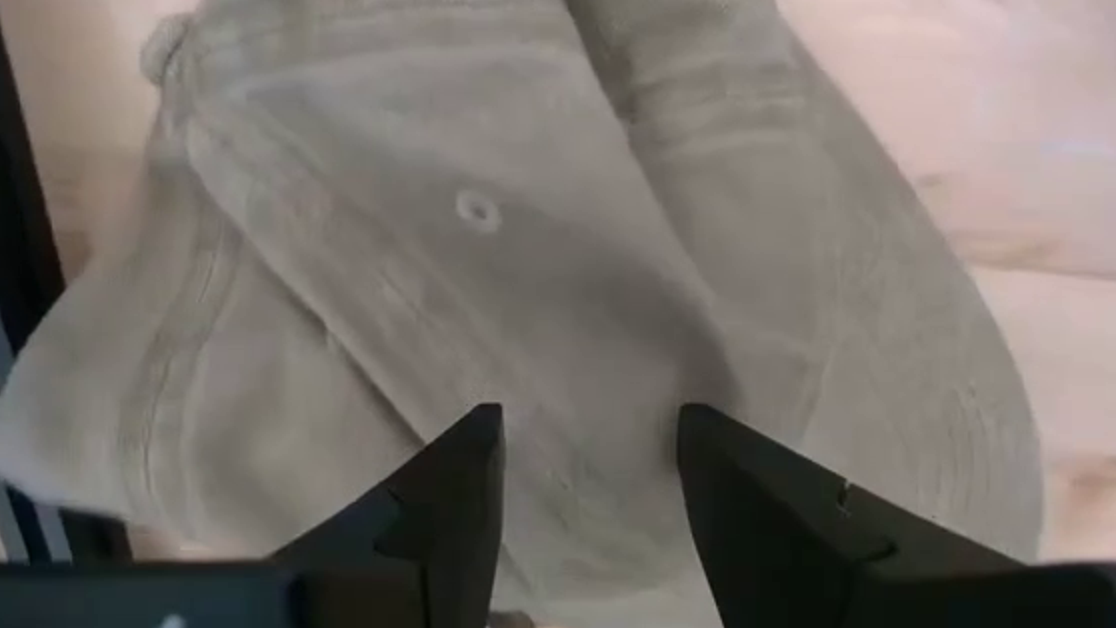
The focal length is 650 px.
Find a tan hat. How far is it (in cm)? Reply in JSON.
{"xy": [491, 259], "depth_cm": 12.1}
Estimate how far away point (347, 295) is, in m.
0.13
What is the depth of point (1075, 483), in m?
0.17
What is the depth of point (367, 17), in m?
0.11
